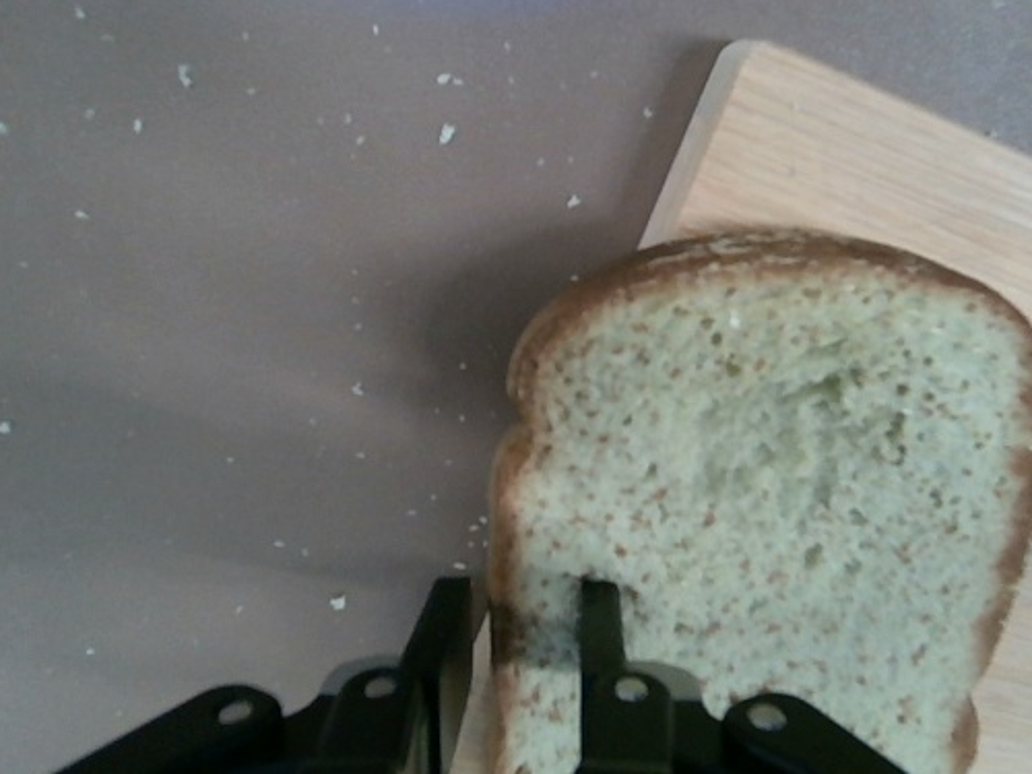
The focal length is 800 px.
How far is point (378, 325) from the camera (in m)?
0.164
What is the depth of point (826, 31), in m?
0.153
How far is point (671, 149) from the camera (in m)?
0.158
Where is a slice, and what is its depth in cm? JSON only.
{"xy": [772, 434], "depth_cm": 14.6}
